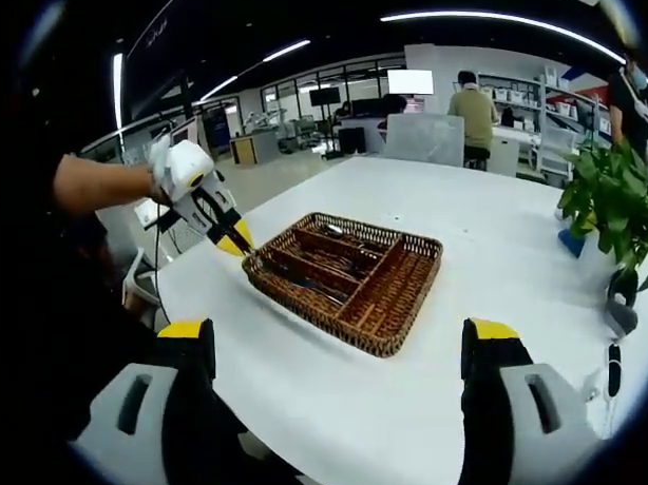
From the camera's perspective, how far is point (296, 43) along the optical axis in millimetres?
3379

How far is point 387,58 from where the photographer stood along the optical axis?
4037 millimetres

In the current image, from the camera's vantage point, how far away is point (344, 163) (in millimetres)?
1171

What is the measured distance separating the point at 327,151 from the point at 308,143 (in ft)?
3.154

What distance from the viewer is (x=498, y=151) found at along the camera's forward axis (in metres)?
1.970

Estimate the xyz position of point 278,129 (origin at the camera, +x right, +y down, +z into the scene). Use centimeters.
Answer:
(-120.8, -289.8, 514.2)

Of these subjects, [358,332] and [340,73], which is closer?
[358,332]

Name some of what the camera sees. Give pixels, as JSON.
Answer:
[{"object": "plant", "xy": [612, 204]}]

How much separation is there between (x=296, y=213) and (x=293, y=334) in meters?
0.459

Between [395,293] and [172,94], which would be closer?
[395,293]

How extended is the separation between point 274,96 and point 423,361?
23.184 ft

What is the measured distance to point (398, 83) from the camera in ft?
7.971

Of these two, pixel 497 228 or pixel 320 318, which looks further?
pixel 497 228

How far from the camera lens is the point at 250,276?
0.442 m

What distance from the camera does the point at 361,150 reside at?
424.9cm

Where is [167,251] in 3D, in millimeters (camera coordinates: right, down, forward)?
(-1879, 140, 2202)

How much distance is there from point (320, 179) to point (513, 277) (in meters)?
0.855

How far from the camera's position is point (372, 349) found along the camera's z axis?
288 millimetres
